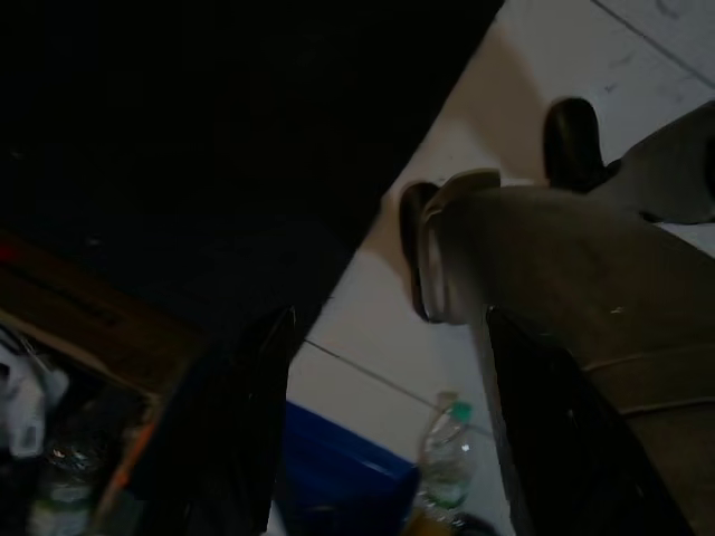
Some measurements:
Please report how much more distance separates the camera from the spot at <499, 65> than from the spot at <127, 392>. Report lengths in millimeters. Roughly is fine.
152 millimeters
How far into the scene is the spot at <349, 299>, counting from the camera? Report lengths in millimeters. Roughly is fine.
595 millimeters
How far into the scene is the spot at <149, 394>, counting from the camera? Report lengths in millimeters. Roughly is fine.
385 millimeters
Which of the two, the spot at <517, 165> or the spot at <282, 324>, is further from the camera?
the spot at <517, 165>
